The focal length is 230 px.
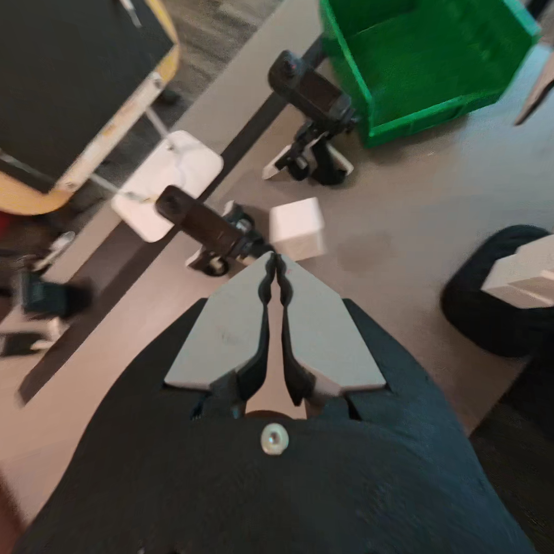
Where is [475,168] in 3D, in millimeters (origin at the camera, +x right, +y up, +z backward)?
(322, 177, -377)

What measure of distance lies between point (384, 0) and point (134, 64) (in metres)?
0.472

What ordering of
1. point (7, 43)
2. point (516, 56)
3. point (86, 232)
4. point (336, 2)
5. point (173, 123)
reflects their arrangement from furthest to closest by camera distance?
point (173, 123), point (86, 232), point (336, 2), point (516, 56), point (7, 43)

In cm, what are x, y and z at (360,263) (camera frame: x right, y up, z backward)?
(13.7, 2.3, -38.4)

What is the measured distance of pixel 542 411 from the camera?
278 millimetres

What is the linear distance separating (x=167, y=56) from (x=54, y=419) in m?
0.651

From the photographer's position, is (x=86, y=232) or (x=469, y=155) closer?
(x=469, y=155)

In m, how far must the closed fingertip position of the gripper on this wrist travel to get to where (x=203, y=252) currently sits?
0.215

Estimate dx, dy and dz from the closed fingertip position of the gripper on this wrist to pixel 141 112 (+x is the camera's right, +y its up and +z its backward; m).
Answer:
(-0.194, 0.221, -0.181)

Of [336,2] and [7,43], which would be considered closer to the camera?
[7,43]

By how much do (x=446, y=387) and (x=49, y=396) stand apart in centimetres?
69.5

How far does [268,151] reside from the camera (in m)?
0.461

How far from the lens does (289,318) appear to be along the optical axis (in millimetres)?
88

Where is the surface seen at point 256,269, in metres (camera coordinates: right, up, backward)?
(-0.010, 0.004, -0.114)

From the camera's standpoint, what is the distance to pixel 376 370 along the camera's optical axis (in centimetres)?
6.8

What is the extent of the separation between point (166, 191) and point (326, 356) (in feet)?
0.948

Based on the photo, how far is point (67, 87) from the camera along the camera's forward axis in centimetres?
28.6

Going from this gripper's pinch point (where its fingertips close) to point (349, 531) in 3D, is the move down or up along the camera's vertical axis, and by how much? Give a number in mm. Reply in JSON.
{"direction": "down", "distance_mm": 57}

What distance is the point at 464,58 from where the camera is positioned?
387 mm

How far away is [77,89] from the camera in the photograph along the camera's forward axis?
0.292 meters

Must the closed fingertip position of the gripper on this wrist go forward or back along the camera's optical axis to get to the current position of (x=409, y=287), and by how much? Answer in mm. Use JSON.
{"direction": "forward", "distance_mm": 210}

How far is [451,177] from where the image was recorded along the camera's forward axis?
382mm

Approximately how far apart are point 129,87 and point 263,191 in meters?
0.239

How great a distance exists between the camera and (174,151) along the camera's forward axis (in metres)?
0.500

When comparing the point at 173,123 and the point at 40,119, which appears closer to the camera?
the point at 40,119

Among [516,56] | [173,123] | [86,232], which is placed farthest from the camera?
[173,123]

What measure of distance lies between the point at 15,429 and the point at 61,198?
46.8cm
